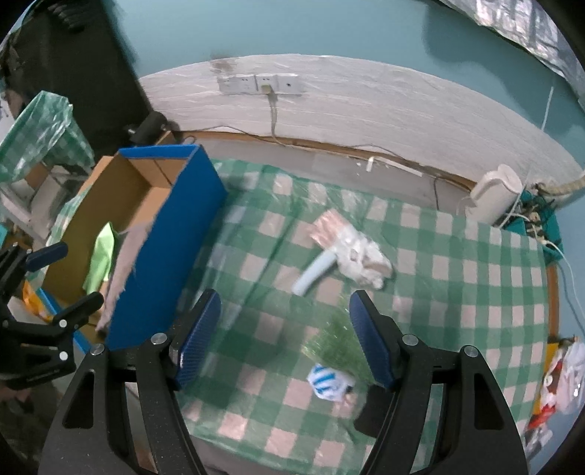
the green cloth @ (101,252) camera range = 30.8 centimeters
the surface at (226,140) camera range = 99.7 centimeters
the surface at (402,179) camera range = 79.9 centimeters
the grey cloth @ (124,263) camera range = 27.6 centimeters
